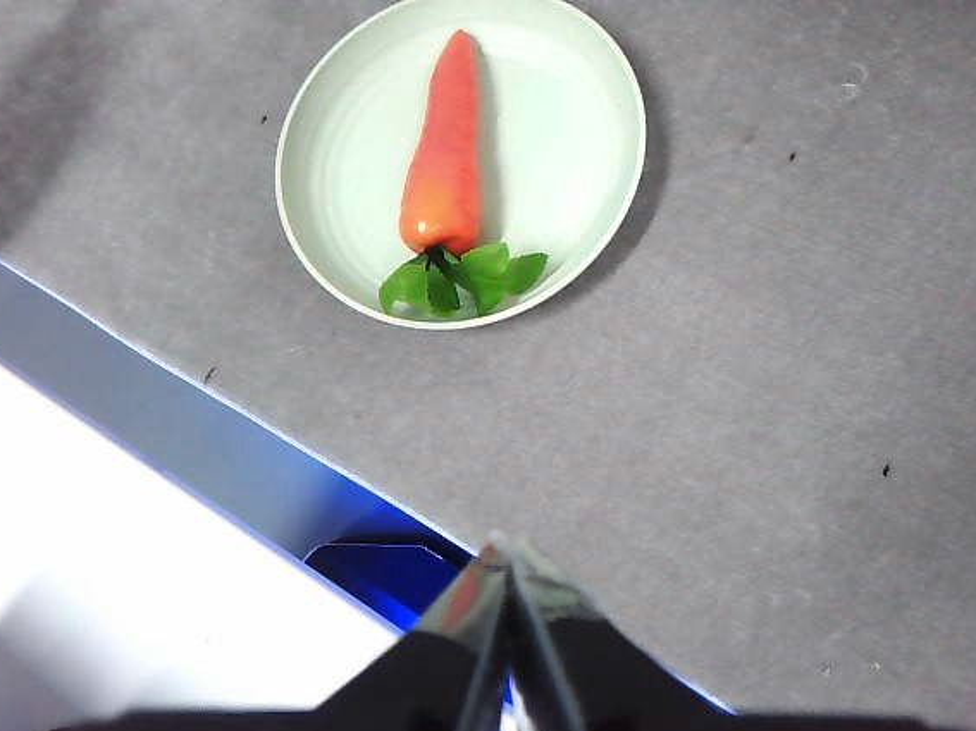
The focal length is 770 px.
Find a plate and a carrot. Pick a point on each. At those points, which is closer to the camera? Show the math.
Plate: at (560, 119), depth ≈ 42.4 cm
Carrot: at (441, 198), depth ≈ 38.4 cm
Compare the depths: 38.4 < 42.4
Closer to the camera: carrot
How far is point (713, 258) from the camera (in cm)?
38.9
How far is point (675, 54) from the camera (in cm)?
42.2
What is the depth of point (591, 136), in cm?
41.5
